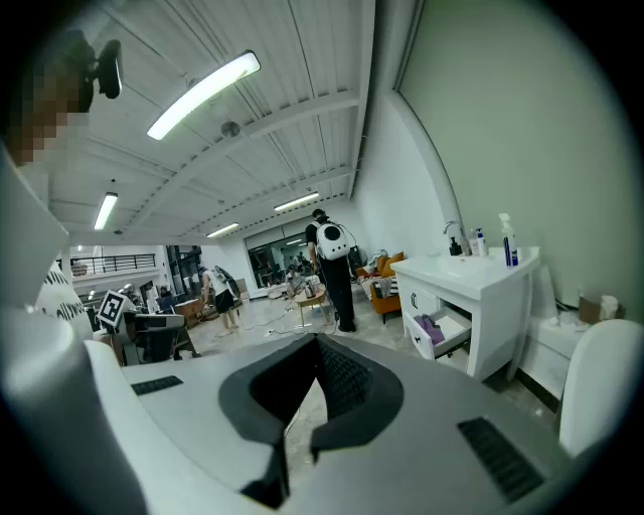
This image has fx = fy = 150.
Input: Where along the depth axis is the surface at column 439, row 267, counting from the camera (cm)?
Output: The depth is 80.4 cm.
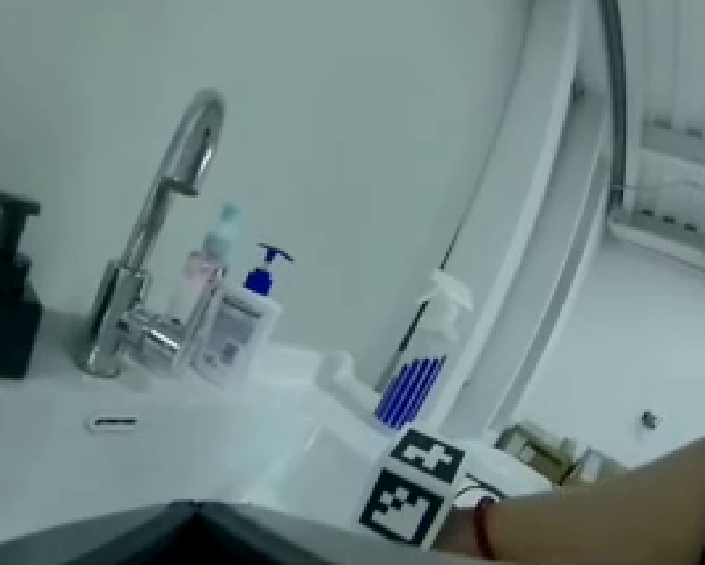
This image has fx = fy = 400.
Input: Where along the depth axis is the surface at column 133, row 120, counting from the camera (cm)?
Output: The depth is 49.3 cm.
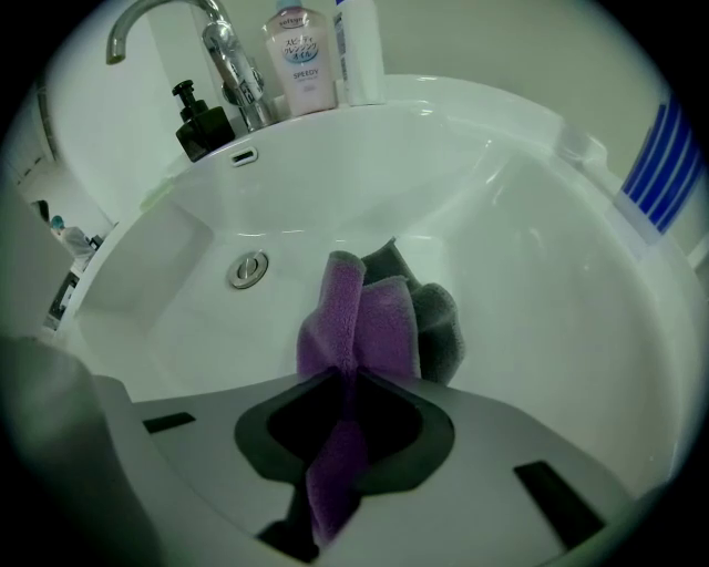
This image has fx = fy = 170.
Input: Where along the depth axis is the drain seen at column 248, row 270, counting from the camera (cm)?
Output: The depth is 21.7 cm.
